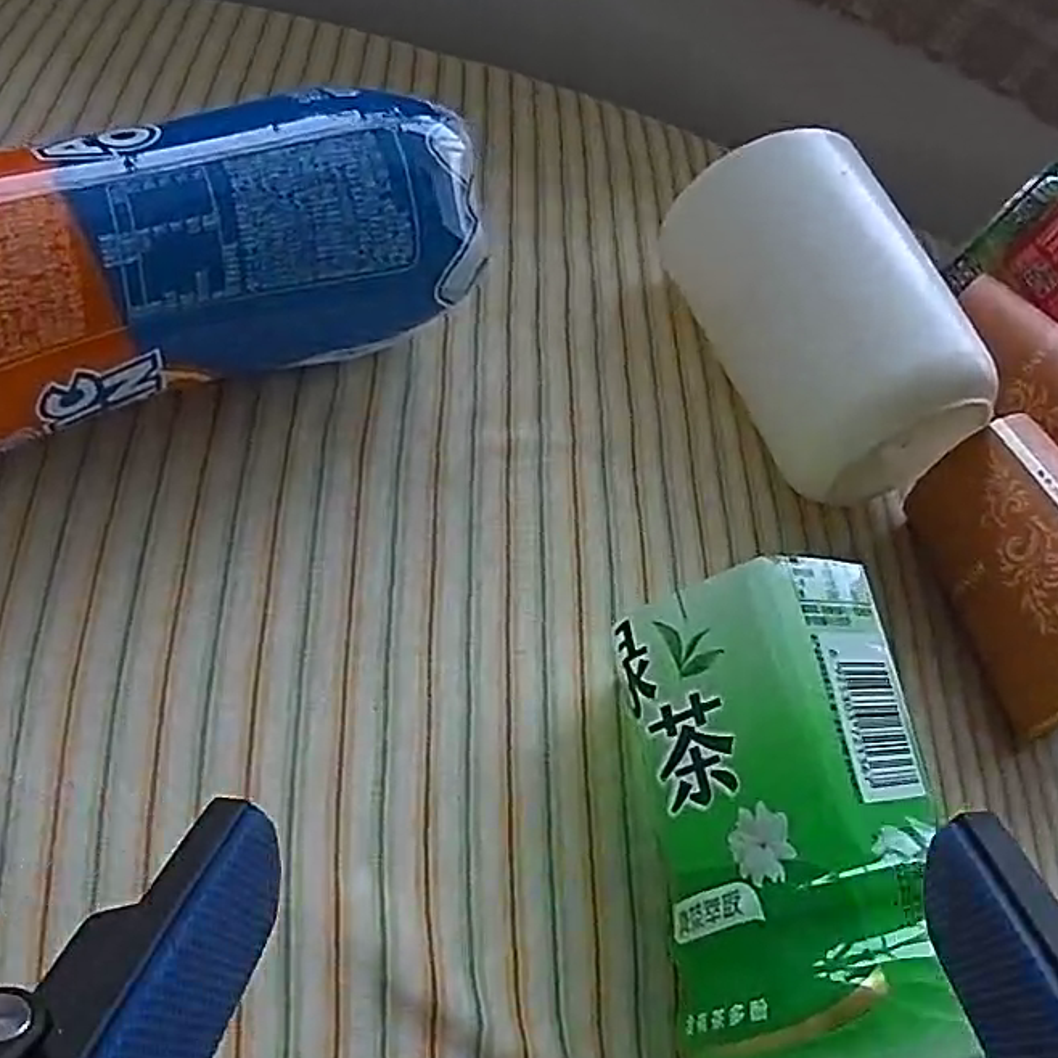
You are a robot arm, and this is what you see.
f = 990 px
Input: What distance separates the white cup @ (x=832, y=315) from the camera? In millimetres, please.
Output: 256 millimetres
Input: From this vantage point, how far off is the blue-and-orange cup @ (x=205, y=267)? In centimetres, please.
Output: 17.9 centimetres
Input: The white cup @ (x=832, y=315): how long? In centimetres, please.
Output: 11.0 centimetres
